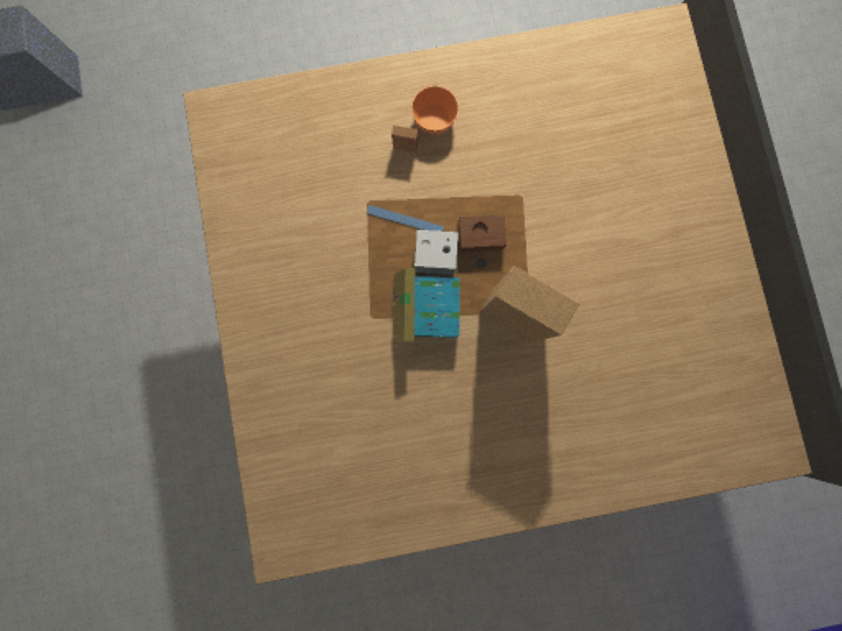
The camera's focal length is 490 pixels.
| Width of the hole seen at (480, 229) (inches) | 1.4 |
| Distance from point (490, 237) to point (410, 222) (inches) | 7.5 |
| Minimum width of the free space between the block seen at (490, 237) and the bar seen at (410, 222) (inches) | 1.3 |
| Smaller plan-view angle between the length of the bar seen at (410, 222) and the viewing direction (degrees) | 74 |
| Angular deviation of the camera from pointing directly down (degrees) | 6 |
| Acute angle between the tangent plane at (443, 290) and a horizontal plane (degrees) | 0 |
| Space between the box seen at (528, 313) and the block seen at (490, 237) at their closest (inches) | 3.4 |
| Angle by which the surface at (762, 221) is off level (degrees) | 90 |
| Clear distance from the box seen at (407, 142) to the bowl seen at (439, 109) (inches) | 0.7 |
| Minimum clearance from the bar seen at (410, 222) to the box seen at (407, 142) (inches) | 5.9 |
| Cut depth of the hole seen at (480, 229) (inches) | 0.4 |
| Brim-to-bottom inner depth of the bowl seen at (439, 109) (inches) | 2.0 |
